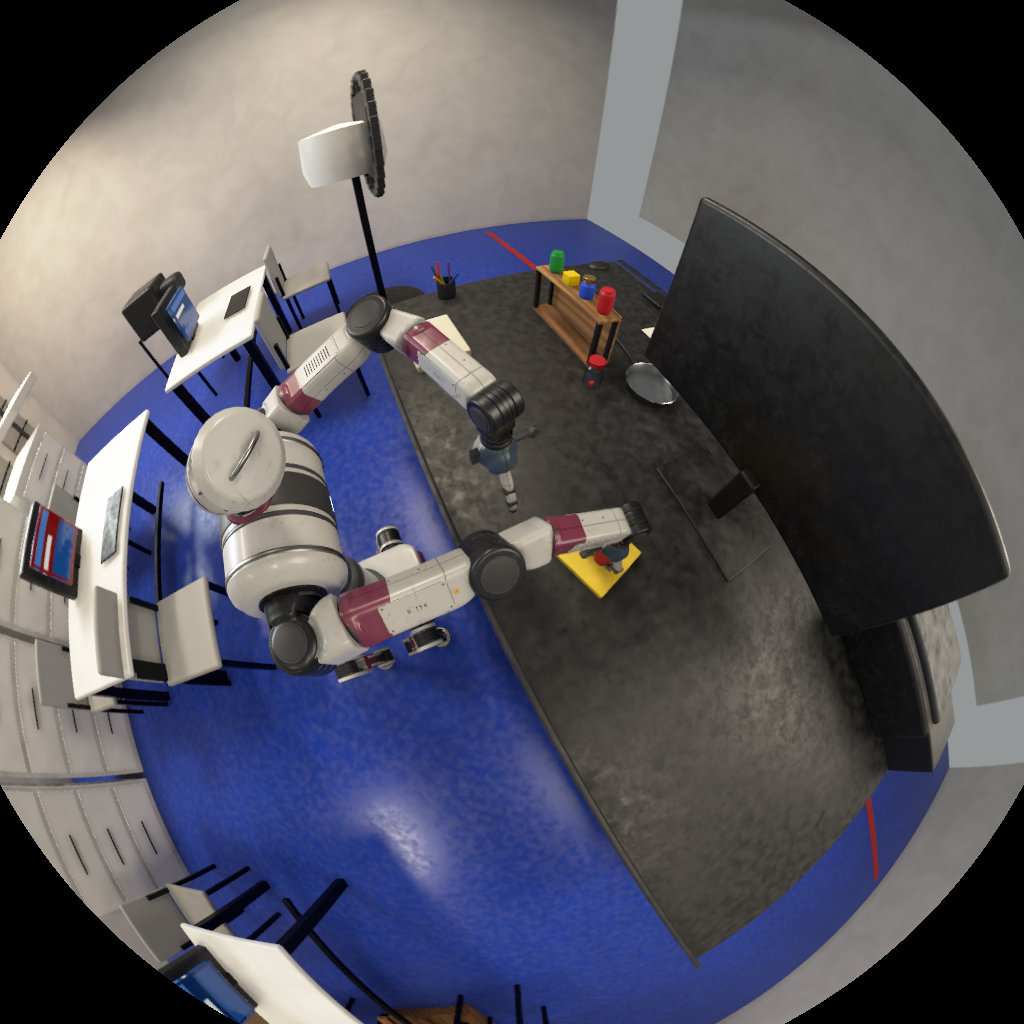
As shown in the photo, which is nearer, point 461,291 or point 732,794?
point 732,794

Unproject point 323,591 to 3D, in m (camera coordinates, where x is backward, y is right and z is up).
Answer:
(-0.522, -0.319, -0.134)

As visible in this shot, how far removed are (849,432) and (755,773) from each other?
0.989 m

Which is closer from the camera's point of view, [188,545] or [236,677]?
[236,677]

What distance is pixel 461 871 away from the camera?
3.474 ft

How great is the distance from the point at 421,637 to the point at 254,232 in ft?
14.326

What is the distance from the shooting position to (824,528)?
24.89 inches

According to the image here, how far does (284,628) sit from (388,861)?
68.22 inches

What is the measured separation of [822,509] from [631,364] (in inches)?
36.88

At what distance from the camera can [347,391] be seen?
221.1cm

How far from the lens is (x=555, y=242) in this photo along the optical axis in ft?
10.915

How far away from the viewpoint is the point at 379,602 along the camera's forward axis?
0.479 metres

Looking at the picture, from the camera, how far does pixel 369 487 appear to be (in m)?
1.899

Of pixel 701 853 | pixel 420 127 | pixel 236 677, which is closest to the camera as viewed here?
pixel 701 853

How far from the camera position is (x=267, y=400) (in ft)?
1.972

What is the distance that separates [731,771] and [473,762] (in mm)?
1126

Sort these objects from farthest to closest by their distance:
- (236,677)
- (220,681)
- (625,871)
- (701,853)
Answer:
(236,677)
(220,681)
(625,871)
(701,853)

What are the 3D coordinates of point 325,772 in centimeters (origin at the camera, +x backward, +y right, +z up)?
(-124.5, -94.4, -131.9)

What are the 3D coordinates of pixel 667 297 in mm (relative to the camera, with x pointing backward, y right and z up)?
(-820, 456, 628)

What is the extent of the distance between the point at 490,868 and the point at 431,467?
189.6 centimetres

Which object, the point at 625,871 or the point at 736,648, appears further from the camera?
the point at 625,871

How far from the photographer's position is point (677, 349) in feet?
2.932

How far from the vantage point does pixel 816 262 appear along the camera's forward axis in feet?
7.119
